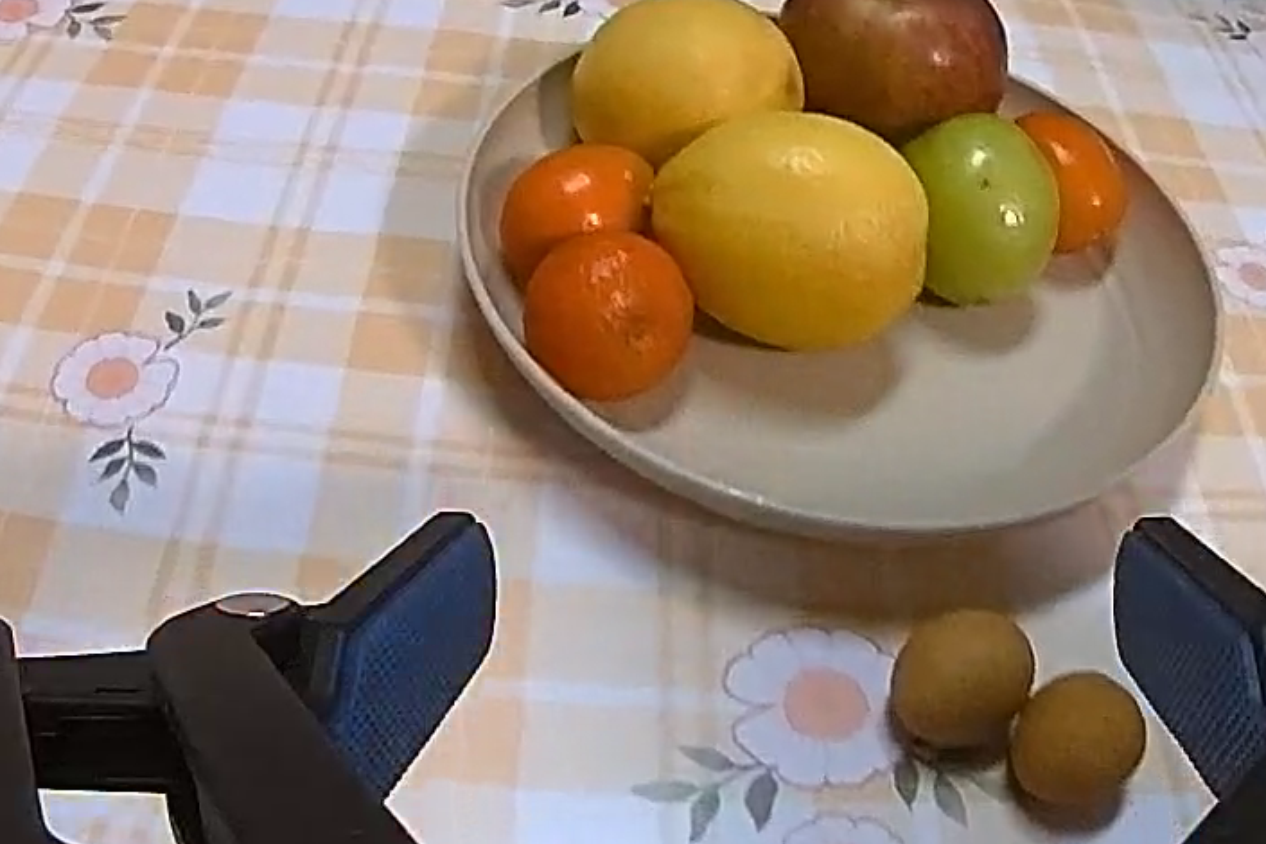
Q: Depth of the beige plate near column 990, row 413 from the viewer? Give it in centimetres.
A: It's 33.0 centimetres away.
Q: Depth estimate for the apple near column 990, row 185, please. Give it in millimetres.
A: Approximately 335 millimetres.
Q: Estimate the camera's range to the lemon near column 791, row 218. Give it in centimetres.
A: Roughly 30.1 centimetres from the viewpoint.
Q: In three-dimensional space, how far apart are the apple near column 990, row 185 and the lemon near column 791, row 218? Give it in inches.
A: It's about 2.4 inches.
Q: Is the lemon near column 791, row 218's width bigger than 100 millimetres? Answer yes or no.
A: no
